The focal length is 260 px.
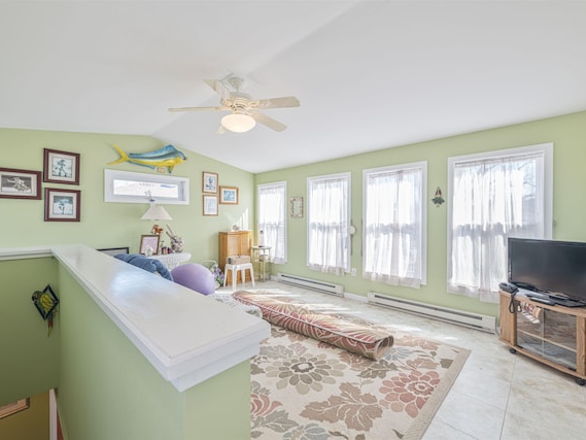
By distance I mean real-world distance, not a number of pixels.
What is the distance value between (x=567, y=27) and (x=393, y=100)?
3.93 feet

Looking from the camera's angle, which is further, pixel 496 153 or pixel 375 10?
pixel 496 153

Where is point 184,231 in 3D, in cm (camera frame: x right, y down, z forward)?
(-196, 20, 474)

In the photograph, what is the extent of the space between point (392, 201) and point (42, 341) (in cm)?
401

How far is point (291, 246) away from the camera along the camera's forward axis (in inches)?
203

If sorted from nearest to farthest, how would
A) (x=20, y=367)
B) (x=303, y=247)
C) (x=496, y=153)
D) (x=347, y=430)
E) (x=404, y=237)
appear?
(x=347, y=430) < (x=20, y=367) < (x=496, y=153) < (x=404, y=237) < (x=303, y=247)

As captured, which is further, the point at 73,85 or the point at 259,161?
the point at 259,161

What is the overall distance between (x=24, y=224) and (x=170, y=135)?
2207 mm

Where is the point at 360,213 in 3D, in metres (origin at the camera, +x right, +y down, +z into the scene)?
(1.06, -0.10, 4.11)

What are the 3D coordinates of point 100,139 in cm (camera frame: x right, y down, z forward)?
(-284, -119, 387)

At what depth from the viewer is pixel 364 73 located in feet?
7.41

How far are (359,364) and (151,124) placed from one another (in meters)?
3.98

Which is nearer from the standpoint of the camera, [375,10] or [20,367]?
[375,10]

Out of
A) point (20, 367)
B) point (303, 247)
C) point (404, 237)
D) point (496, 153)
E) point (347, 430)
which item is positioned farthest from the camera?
point (303, 247)

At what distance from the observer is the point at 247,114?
7.79 feet

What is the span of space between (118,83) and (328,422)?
10.7 feet

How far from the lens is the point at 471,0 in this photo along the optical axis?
1544 mm

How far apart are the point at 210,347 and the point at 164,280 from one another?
59 centimetres

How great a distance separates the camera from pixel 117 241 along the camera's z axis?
4.04 m

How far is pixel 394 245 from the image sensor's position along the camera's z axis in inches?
146

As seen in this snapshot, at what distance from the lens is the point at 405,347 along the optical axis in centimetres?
263

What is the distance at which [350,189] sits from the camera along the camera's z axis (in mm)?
4232

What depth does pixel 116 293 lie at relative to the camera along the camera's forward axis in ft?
2.86
